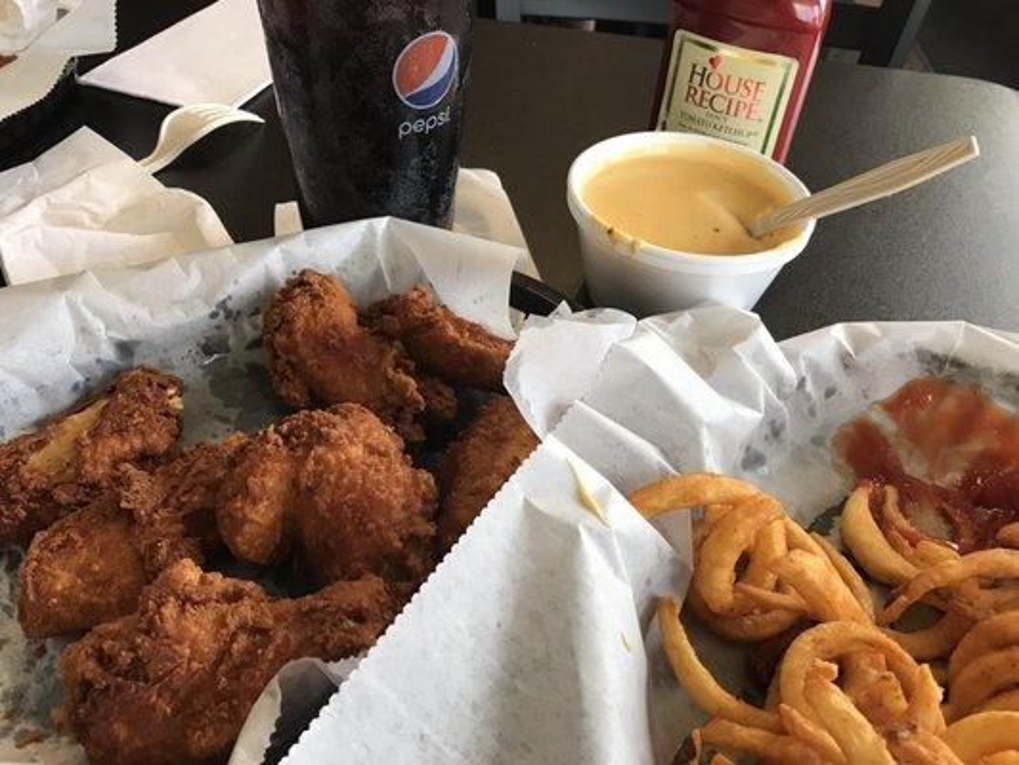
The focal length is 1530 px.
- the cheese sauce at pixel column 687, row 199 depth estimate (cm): 68
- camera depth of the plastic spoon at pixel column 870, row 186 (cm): 62
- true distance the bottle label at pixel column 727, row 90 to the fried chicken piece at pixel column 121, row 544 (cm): 32
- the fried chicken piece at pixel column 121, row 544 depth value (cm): 58
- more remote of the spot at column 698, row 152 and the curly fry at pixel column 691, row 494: spot at column 698, row 152
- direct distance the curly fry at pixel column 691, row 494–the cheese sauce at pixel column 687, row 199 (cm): 17
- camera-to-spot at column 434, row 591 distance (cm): 50
